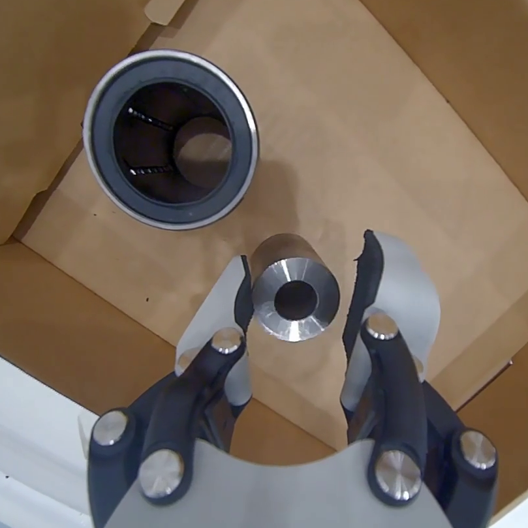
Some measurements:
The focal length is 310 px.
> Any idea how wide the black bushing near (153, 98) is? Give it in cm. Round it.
5 centimeters
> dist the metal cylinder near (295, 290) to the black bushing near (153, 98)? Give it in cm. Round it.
8 centimeters
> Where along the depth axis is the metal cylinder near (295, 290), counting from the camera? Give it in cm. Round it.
12 centimeters
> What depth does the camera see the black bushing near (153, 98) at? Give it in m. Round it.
0.10 meters
